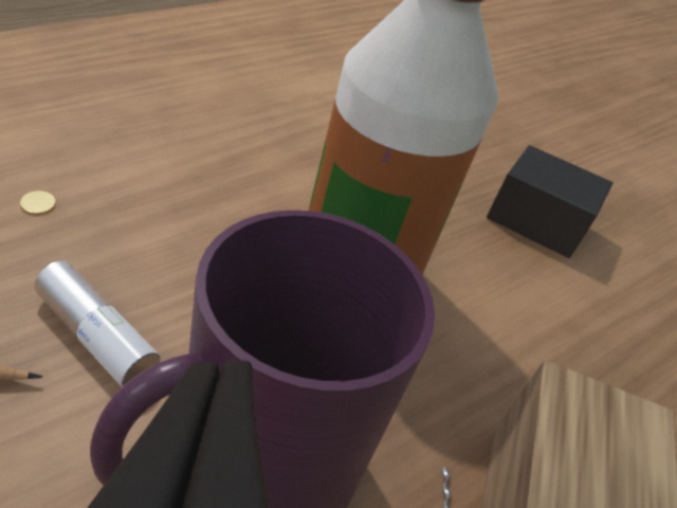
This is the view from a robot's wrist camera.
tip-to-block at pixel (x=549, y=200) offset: Right by 7 inches; up by 1 inch; forward by 10 inches.
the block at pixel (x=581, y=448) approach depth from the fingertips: 4 inches.
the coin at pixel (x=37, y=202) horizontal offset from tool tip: Left by 5 inches.
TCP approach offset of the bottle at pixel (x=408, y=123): 6 inches.
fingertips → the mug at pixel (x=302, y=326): 6 inches.
